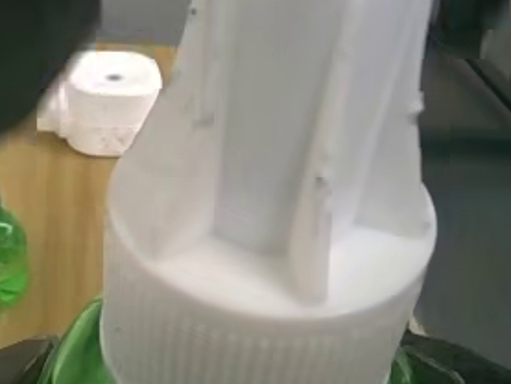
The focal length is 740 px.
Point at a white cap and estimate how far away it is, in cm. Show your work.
Position in the image: (272, 213)
Opposite edges: (124, 156), (419, 170)
Apparent span = √((419 − 124)² + (170 − 156)²) = 295 px
Actual span ≈ 2.4 cm
Distance from the camera = focal length × actual span / apparent span = 740 × 2.4 / 295 = 6.0 cm
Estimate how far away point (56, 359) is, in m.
0.078
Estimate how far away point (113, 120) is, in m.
0.412
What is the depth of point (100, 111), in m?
0.410
